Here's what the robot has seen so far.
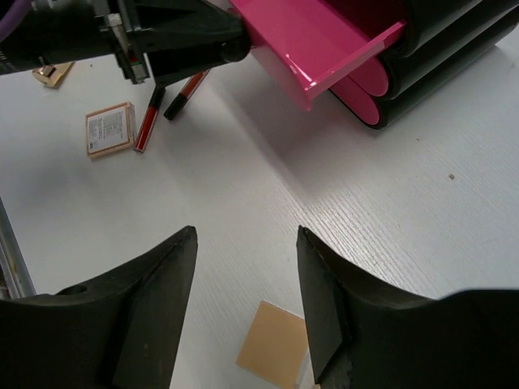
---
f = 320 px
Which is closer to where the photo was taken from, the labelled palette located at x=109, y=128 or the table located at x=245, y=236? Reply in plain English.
Looking at the labelled palette located at x=109, y=128 and the table located at x=245, y=236, the camera sits closer to the table.
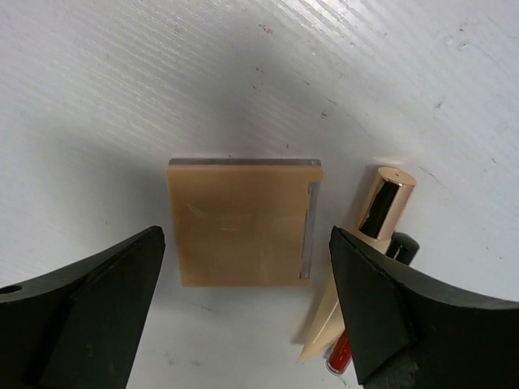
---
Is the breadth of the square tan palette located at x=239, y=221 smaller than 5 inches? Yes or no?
Yes
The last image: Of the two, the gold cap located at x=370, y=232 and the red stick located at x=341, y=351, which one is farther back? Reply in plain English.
Checking the gold cap located at x=370, y=232 against the red stick located at x=341, y=351, the farther from the camera turns out to be the red stick.
